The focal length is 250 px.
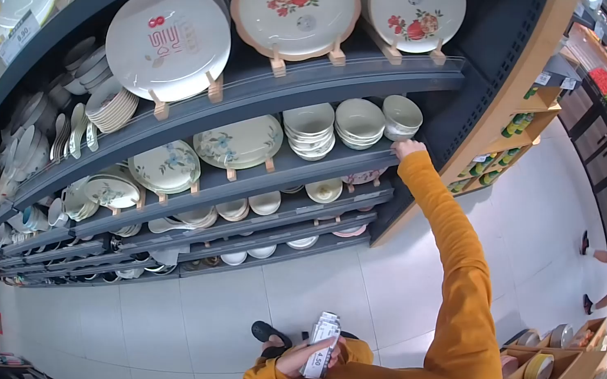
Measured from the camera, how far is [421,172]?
51.6 cm

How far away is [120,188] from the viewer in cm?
60.7

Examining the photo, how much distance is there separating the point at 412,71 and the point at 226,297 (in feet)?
4.962

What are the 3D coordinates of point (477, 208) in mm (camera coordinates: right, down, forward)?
(1393, 130, 1652)

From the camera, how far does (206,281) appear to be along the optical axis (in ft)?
4.660

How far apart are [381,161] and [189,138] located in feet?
1.750

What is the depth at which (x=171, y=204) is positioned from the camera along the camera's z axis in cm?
64.9

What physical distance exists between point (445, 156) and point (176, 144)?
2.233 ft

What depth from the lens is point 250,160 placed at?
644mm

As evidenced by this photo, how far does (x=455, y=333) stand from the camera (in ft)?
0.774

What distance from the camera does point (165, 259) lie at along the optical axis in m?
1.104

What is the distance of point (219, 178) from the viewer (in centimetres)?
65.3

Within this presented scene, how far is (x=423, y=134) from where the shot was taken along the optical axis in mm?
651

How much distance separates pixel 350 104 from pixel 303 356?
1.932 feet

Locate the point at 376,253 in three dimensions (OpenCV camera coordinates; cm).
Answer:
(47.0, 40.2, 151.9)

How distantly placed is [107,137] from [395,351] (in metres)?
1.708

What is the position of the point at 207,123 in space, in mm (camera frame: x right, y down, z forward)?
(-165, -116, 401)
